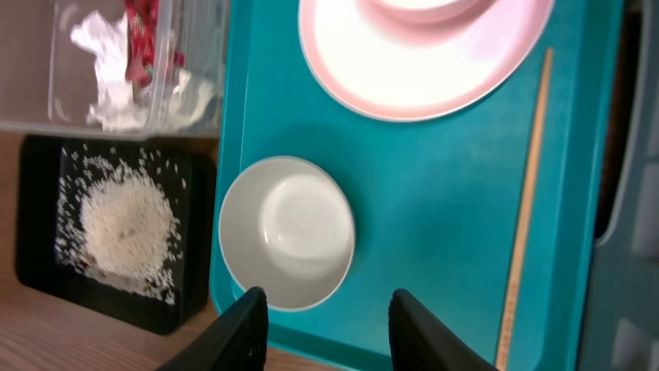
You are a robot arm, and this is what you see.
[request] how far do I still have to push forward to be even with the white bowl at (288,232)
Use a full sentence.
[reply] Projected onto the approach axis, the distance from the fingertips to the white bowl at (288,232) comes to 191 millimetres.
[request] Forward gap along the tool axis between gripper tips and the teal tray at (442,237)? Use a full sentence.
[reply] Looking down the gripper's axis, the fingertips are behind the teal tray at (442,237) by 151 millimetres.
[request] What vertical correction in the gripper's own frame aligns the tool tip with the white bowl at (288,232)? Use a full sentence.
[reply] The up/down offset of the white bowl at (288,232) from the tool axis, in the end effector's frame, is 98 millimetres down.
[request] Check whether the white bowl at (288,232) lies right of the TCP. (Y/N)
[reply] N
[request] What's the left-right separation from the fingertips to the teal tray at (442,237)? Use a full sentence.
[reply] The horizontal offset in the image from the tool tip to the teal tray at (442,237) is 90 millimetres to the right.
